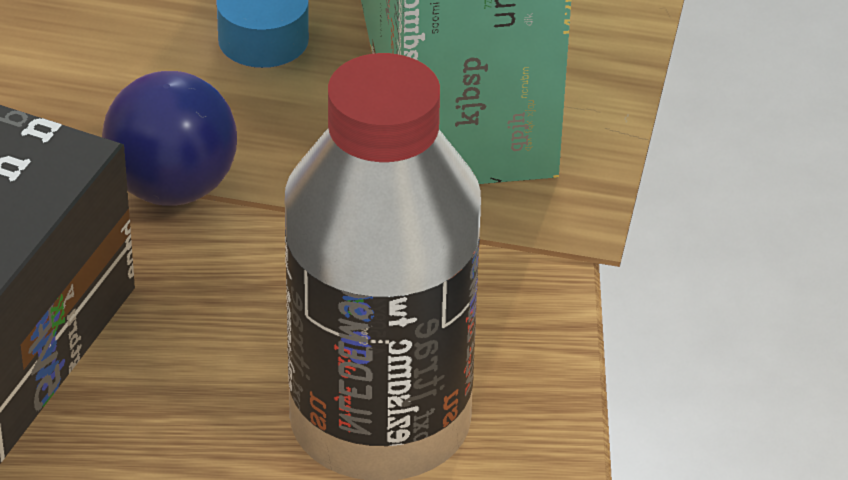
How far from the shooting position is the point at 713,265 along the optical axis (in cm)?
194.9

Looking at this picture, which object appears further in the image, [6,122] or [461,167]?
[6,122]

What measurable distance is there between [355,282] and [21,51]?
237 mm

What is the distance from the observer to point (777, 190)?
2010mm

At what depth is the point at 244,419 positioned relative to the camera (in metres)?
0.80

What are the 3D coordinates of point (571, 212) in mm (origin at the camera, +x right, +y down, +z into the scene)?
(47, -9, 868)

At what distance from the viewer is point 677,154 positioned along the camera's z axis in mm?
2038

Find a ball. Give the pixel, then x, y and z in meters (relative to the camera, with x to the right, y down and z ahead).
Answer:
(172, 136), at (-0.078, -0.032, 0.837)

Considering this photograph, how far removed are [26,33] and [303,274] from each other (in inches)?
8.98

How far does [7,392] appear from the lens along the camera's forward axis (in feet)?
2.55

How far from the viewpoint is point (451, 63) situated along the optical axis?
0.84 metres

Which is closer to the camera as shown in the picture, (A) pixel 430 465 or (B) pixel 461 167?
(B) pixel 461 167

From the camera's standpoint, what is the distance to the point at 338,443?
0.78 metres

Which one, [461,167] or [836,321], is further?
[836,321]

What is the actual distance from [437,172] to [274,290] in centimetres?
13.0

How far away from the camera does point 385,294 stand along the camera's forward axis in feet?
2.41

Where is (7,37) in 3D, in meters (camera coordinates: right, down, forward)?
(-0.143, -0.070, 0.928)

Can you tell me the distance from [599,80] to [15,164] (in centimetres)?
22.1
